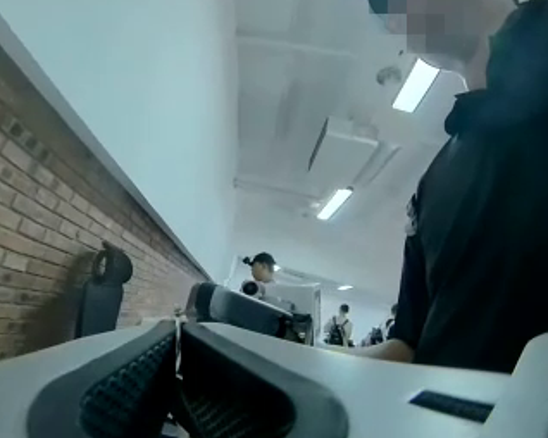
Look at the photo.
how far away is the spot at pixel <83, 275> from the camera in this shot 3.1 feet
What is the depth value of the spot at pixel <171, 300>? 8.4 feet
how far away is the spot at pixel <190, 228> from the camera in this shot 6.8 feet
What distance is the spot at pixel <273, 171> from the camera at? 13.2 feet
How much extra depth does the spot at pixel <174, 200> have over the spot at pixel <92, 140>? 2.8 feet
